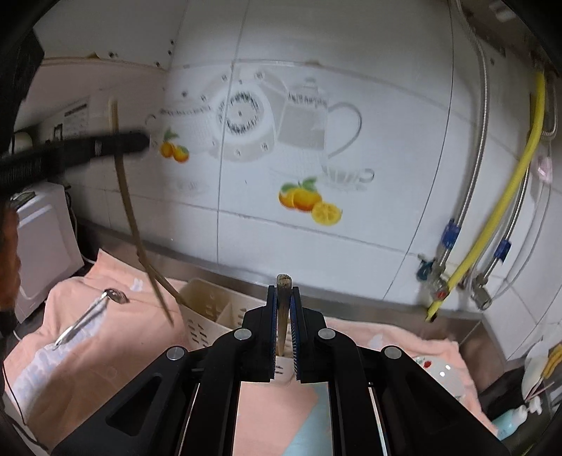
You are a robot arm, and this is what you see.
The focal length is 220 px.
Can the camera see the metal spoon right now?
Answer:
yes
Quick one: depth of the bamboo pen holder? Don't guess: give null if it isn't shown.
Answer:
null
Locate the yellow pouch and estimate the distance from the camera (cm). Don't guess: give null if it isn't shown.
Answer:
null
